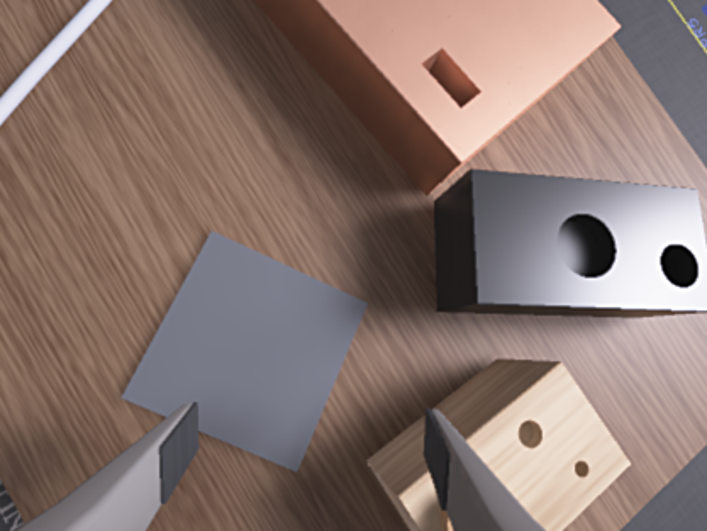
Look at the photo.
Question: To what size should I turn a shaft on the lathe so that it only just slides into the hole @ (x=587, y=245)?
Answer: 3.0 centimetres.

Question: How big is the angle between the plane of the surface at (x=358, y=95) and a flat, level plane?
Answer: 90 degrees.

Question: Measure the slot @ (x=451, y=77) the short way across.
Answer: 1.5 centimetres.

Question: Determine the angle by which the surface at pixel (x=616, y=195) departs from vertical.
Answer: 90 degrees.

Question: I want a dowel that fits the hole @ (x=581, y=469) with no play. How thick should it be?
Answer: 0.6 centimetres.

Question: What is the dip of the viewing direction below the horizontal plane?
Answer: 74 degrees.

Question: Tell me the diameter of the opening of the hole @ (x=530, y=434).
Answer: 1.1 centimetres.

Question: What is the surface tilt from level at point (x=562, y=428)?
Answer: 0 degrees.

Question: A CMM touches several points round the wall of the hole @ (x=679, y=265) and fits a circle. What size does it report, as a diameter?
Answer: 2.2 centimetres.

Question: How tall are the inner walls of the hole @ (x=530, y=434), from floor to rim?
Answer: 0.6 centimetres.

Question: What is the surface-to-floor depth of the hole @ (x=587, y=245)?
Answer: 1.1 centimetres.

